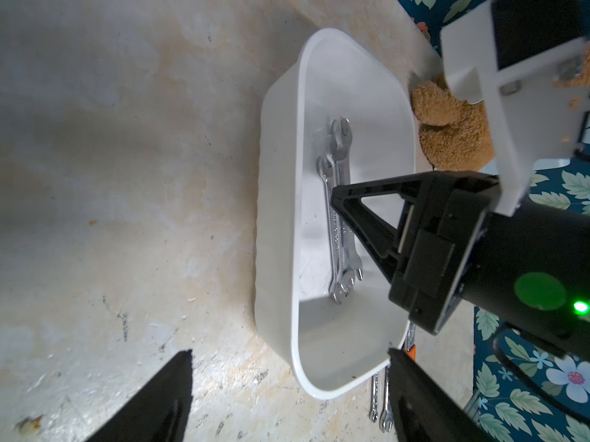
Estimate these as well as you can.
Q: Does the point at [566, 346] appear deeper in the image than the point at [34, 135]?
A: nope
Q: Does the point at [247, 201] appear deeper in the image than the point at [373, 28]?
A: nope
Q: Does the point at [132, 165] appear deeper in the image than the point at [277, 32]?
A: nope
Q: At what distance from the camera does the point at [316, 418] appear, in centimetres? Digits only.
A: 25.1
